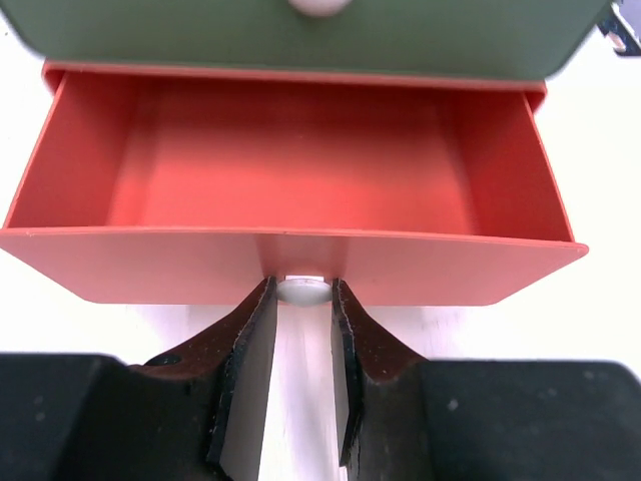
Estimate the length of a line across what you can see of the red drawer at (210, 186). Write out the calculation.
True size ≈ 18.6 cm
Opposite edges: (20, 185), (556, 188)
Apparent size = √((556 - 20)² + (188 - 185)²) = 536 px
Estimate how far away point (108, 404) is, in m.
0.04
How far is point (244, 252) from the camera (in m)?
0.12
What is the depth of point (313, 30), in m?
0.13
